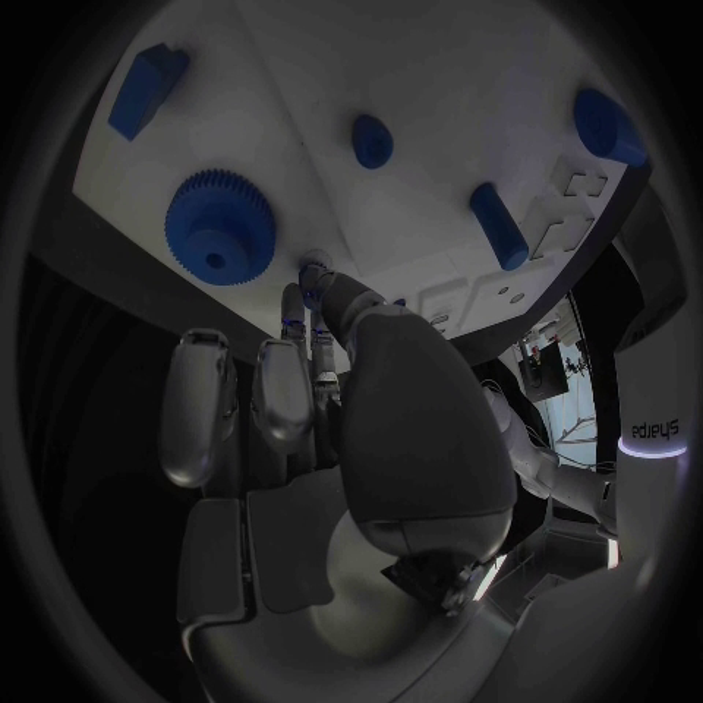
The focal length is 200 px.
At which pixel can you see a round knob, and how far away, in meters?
(374, 142), 0.050 meters

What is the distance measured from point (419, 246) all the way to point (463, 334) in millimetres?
266

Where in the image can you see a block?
(145, 88)

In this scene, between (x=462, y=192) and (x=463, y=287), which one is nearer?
(x=462, y=192)

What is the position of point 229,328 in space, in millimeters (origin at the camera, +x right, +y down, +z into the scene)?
(-127, -21, 186)

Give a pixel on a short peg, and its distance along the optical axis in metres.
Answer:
(497, 223), 0.072 metres

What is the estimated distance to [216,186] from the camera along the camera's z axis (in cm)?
6.2

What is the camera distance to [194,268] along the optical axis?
0.276ft

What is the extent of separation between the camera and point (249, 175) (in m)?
0.071

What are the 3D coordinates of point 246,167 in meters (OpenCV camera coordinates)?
(-0.047, -0.069, 0.068)

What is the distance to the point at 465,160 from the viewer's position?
6.5 cm

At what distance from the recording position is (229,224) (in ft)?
0.245

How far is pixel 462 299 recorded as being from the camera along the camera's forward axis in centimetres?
19.6

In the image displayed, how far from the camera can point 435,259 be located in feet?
0.484

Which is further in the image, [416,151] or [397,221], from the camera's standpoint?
[397,221]

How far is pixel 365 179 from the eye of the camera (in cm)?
7.4

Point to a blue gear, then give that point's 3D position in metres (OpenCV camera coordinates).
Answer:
(221, 226), at (-0.059, -0.047, 0.072)

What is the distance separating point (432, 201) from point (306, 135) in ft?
0.221

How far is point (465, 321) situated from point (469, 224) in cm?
17.7

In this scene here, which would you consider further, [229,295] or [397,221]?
[229,295]

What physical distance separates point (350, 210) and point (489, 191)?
7.7 cm
